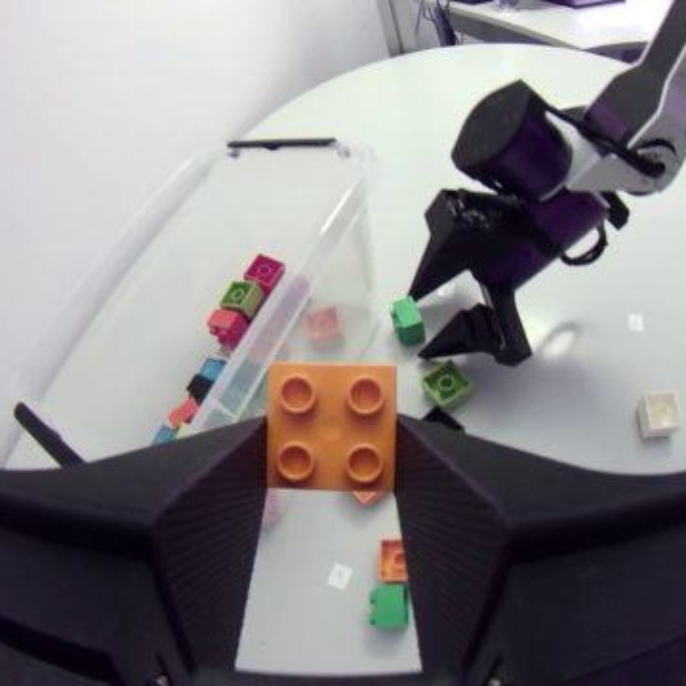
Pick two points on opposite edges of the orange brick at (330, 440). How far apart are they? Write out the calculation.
Actual size ≈ 3.1 cm
Edge pixels: (330, 363), (330, 490)
Apparent size = 490 - 363 = 127 px
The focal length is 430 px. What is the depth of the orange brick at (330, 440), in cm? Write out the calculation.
Distance = focal length * actual size / apparent size = 430 * 3.1 / 127 = 10.5 cm
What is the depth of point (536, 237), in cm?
26.9
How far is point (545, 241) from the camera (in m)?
0.270
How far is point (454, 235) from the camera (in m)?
0.280
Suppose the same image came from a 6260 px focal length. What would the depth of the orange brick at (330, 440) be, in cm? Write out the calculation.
Distance = focal length * actual size / apparent size = 6260 * 3.1 / 127 = 152.8 cm
